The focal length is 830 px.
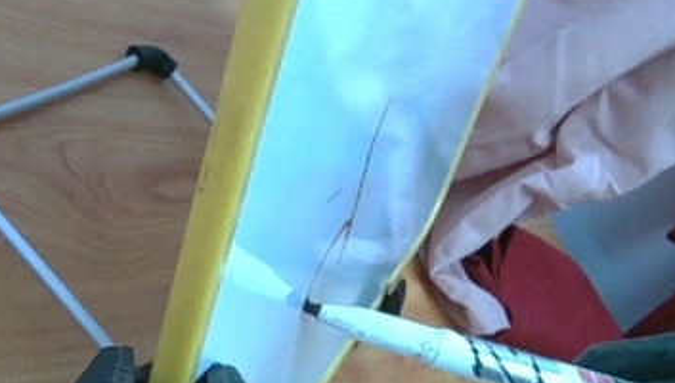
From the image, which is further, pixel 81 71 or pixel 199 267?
pixel 81 71

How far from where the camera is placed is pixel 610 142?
48.6cm

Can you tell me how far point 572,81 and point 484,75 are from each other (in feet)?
0.27

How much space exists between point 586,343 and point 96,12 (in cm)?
38.2

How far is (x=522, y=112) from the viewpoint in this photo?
47.7 cm

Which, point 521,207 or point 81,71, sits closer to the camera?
point 81,71

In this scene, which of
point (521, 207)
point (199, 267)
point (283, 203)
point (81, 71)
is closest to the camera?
point (199, 267)

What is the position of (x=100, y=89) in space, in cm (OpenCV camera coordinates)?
(-9.6, -4.2, 32.9)

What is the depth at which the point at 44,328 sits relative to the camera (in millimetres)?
240

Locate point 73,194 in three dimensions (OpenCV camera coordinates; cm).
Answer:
(-9.4, 0.1, 28.3)

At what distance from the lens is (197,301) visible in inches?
4.71

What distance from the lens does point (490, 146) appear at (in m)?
0.49

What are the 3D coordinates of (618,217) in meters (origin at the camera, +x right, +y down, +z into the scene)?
(0.244, 0.026, 0.799)

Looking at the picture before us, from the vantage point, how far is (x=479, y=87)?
402 mm

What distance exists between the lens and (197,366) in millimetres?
127

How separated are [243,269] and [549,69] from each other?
14.49 inches

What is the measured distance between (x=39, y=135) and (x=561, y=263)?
0.41m

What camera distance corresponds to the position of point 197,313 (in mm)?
120

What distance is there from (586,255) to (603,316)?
0.21 m

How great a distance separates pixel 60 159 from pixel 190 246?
188 mm

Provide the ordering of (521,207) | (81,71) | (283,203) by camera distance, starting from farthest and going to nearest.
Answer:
(521,207), (81,71), (283,203)

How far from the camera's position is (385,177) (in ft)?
0.79
